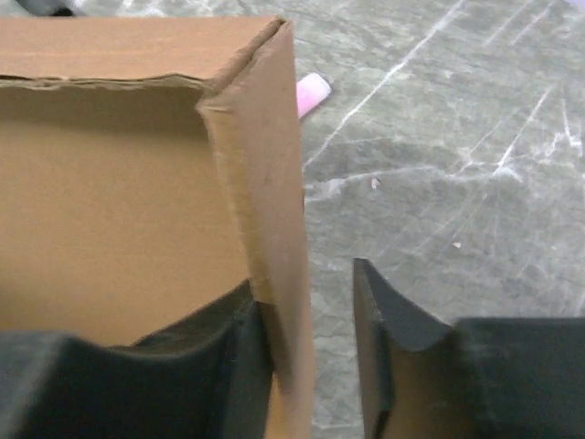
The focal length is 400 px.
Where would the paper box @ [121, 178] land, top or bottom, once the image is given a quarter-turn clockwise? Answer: top
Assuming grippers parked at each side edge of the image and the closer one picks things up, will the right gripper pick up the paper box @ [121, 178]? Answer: no
